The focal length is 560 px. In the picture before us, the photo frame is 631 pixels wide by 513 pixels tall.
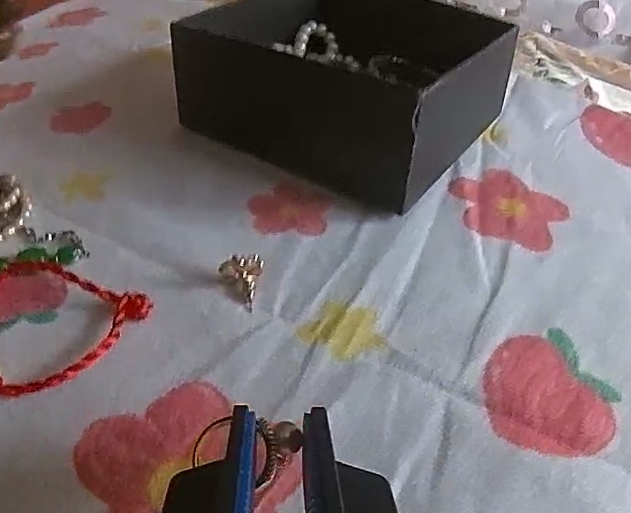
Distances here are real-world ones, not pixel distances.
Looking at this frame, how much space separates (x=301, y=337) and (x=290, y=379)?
0.69 inches

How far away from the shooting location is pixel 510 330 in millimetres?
186

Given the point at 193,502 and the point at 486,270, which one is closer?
the point at 193,502

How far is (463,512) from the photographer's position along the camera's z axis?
0.447ft

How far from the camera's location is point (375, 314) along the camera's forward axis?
0.188m

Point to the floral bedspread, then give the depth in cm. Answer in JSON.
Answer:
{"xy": [464, 311], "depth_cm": 19.1}

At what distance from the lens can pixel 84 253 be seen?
202 millimetres

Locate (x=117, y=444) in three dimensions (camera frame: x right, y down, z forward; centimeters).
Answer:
(-5.6, 5.3, 14.6)

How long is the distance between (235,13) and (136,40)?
0.143m

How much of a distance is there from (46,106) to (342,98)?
7.59 inches

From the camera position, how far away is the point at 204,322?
0.596 ft

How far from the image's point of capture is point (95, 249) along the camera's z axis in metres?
0.205

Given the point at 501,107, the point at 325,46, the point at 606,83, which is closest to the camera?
the point at 501,107

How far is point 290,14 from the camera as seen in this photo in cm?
30.6

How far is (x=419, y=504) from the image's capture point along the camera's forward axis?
13.8cm

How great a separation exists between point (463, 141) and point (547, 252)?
2.76 inches

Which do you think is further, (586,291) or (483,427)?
(586,291)

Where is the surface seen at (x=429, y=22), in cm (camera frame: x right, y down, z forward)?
(6.5, -13.1, 28.9)

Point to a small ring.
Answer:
[273,448]
